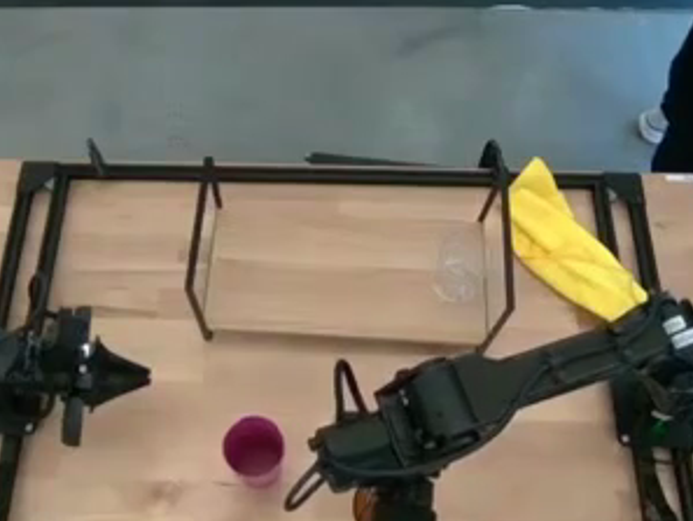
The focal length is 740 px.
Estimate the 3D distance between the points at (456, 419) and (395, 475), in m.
0.193
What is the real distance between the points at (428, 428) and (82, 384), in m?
0.444
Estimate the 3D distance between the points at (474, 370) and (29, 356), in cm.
52.6
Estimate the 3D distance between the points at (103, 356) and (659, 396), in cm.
67.8
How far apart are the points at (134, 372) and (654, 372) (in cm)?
58.9
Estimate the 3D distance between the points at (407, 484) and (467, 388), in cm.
19.0
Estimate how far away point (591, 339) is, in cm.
63.1
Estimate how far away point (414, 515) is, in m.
0.738
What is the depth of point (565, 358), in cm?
62.5
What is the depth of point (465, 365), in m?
0.618
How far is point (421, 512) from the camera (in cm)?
73.9
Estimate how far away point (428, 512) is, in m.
0.739
